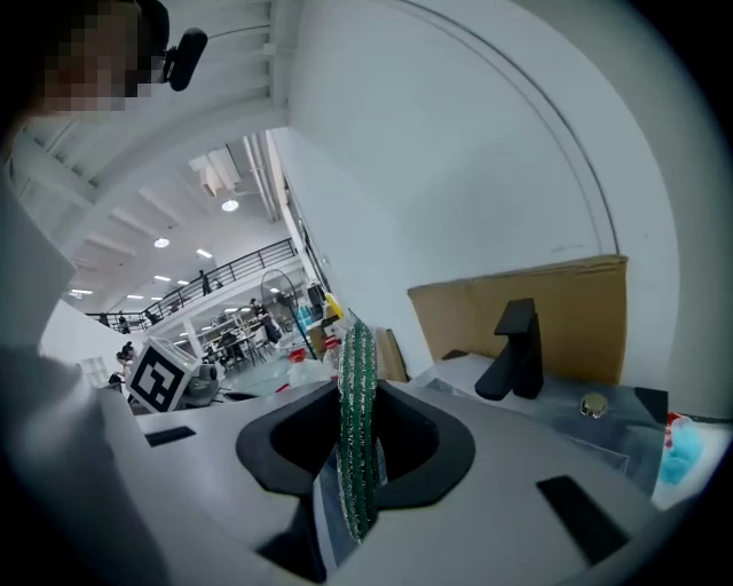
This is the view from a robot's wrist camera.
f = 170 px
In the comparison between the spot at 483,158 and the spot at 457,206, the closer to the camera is the spot at 483,158.
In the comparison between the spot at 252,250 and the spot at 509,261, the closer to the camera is the spot at 509,261.
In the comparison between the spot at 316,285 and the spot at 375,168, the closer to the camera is the spot at 375,168.
